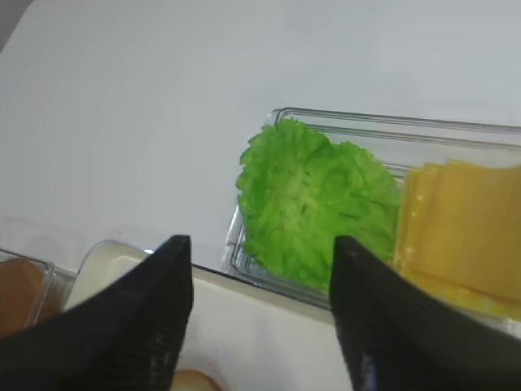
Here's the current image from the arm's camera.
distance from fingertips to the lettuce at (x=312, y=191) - 19.4cm
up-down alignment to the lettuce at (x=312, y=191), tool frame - 5.2cm down
